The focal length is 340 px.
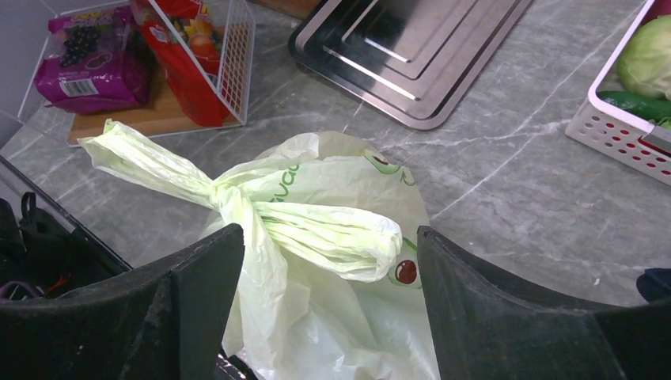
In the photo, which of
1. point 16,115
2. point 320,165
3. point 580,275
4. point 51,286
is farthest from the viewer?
point 16,115

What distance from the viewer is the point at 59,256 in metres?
0.445

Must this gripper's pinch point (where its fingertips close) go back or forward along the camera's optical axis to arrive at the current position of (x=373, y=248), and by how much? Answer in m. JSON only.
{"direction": "forward", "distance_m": 0.051}

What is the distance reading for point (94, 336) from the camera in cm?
6.0

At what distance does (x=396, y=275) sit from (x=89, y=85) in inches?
19.68

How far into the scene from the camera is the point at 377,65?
0.490 m

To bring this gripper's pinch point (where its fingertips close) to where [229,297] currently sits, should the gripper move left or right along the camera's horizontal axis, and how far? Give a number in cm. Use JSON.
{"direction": "left", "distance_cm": 3.7}

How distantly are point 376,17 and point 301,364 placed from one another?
0.480 metres

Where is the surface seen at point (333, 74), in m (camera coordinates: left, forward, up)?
(0.012, 0.491, 0.164)

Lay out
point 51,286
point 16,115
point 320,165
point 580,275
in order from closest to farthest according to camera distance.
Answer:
1. point 320,165
2. point 580,275
3. point 51,286
4. point 16,115

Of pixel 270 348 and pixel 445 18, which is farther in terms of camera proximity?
pixel 445 18

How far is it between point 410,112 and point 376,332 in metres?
0.287

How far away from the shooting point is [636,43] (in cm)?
37.1

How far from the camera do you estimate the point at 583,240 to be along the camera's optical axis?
373 millimetres

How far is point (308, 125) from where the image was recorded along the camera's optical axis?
0.485 m

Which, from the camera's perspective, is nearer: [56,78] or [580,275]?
[580,275]

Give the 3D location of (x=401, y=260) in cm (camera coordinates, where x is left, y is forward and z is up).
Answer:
(-5.1, 29.3, -6.1)

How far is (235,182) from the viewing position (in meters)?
0.232

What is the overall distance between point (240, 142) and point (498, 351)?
1.541 feet

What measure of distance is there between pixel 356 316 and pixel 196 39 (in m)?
0.401

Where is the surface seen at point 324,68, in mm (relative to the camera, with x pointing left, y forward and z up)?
(24, 498, 174)

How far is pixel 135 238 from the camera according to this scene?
1.538ft

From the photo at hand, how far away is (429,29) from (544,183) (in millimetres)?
269

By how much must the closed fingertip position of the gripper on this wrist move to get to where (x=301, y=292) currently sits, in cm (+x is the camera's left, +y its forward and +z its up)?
(2.1, 8.0, -5.1)

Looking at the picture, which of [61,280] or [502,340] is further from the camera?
[61,280]

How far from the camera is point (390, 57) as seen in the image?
0.491 m

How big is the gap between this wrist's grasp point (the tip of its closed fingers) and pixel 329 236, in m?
0.066
